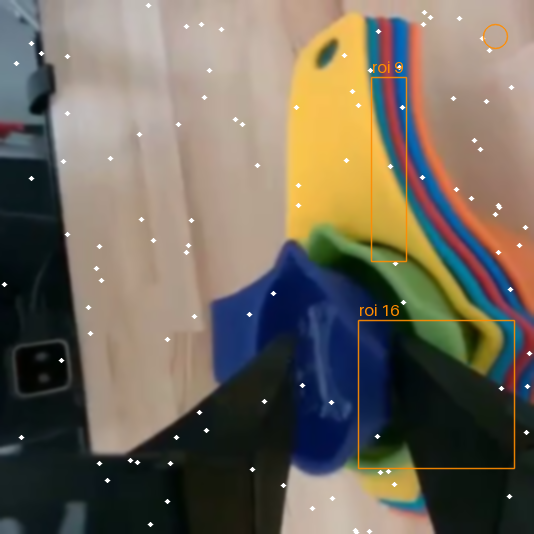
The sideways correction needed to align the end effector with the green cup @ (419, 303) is 0.6 in to the right.
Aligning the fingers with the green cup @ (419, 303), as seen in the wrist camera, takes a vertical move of 0.4 in up.
